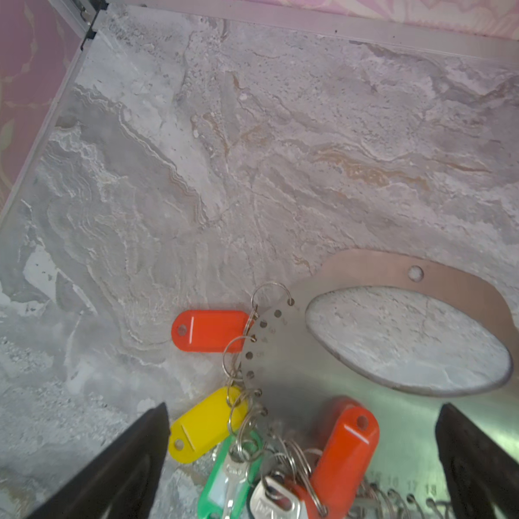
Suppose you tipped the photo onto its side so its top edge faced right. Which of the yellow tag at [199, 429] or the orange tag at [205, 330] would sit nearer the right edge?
the orange tag
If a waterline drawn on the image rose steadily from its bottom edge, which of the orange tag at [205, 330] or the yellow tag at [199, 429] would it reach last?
the orange tag
